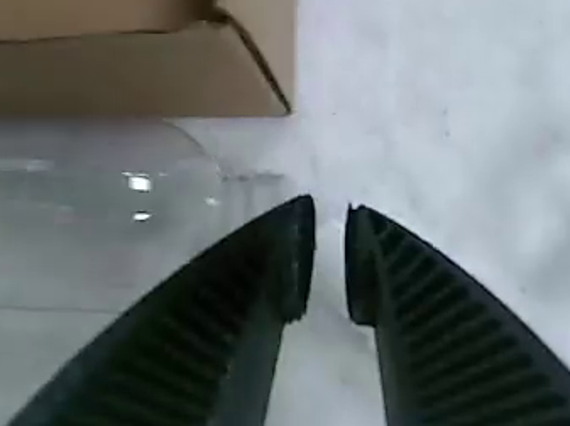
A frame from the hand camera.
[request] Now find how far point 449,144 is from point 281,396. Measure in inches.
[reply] ~2.9 in
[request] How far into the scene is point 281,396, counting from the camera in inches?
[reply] ~7.1 in
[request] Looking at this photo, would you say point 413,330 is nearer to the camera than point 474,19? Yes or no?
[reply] Yes
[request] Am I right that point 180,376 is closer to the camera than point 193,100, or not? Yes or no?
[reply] Yes
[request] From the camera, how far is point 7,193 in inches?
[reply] ~8.0 in
